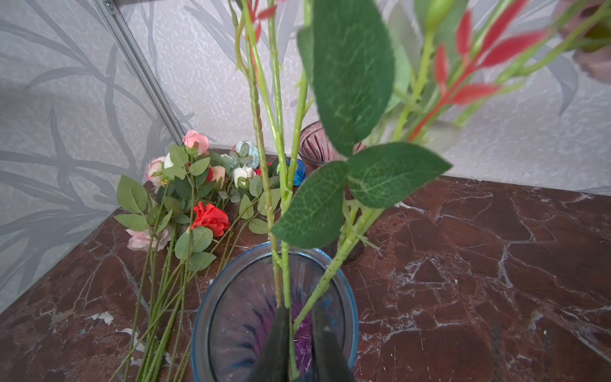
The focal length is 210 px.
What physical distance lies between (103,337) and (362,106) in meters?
0.507

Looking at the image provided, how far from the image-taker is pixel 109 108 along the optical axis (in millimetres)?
588

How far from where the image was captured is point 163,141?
0.746m

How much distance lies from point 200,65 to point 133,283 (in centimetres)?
50.7

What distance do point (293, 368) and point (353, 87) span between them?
139 mm

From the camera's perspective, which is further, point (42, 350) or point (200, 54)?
point (200, 54)

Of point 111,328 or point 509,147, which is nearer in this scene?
point 111,328

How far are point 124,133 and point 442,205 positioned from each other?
84.6 cm

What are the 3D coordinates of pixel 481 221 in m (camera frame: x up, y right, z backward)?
(-0.049, 0.342, -0.399)

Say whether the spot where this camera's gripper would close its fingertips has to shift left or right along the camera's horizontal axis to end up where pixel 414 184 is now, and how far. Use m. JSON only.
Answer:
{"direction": "right", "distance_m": 0.052}

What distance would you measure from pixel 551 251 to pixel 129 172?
3.253 feet

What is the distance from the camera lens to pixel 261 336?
0.171m

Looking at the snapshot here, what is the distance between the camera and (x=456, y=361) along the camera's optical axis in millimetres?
274

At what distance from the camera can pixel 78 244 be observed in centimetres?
49.9

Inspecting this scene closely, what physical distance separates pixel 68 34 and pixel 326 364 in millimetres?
790

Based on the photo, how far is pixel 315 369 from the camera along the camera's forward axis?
2.74 inches

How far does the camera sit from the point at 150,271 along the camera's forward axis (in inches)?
16.81

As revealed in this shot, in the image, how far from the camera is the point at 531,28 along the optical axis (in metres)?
0.325

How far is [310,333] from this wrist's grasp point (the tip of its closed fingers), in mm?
111

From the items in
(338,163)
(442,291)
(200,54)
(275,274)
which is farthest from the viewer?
(200,54)

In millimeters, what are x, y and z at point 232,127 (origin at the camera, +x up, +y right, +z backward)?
(192, -203, -676)

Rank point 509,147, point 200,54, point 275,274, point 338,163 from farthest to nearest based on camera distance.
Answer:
1. point 200,54
2. point 509,147
3. point 275,274
4. point 338,163

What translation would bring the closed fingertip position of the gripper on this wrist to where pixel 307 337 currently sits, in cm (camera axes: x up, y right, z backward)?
(-6.2, 0.9, -8.4)

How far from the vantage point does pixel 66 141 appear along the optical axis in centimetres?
52.1

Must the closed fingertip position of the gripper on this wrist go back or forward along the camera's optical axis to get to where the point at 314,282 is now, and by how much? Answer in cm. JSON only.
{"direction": "forward", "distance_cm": 6.3}

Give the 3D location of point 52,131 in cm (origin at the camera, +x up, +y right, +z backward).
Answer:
(13.2, -56.7, -49.6)

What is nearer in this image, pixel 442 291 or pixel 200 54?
pixel 442 291
